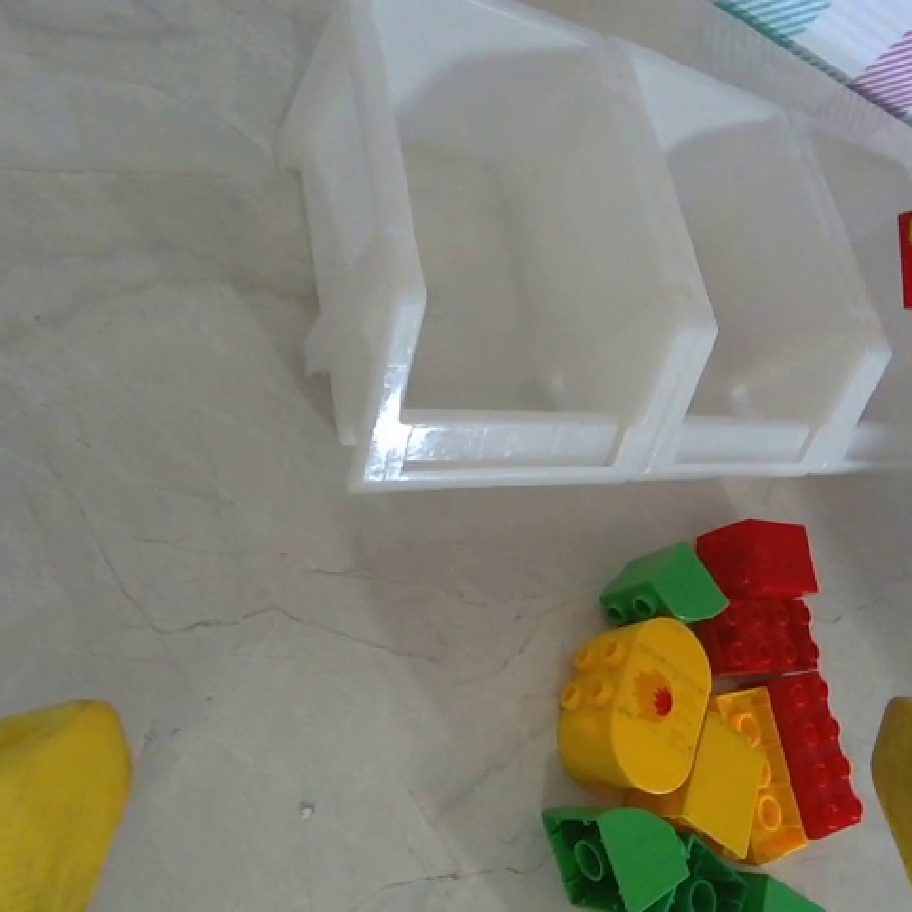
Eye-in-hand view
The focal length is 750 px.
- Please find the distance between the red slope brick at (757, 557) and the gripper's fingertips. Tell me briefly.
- Around 25.2 centimeters, I'd say.
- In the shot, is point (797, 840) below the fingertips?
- Yes.
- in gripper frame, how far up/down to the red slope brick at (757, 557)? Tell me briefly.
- It's 10.6 centimeters down.
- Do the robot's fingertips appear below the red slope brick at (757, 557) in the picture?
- Yes.
